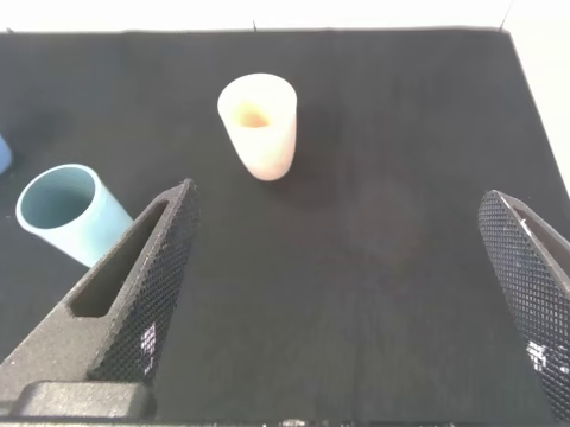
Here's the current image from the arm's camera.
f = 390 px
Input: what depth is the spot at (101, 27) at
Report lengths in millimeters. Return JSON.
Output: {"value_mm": 646}
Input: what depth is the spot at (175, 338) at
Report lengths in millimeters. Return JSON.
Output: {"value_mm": 387}
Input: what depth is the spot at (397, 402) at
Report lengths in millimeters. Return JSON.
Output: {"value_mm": 338}
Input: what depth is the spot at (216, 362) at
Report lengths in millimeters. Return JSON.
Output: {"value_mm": 371}
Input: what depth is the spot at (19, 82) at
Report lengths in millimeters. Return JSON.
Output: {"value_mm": 597}
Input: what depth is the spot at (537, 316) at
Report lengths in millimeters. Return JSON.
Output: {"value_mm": 93}
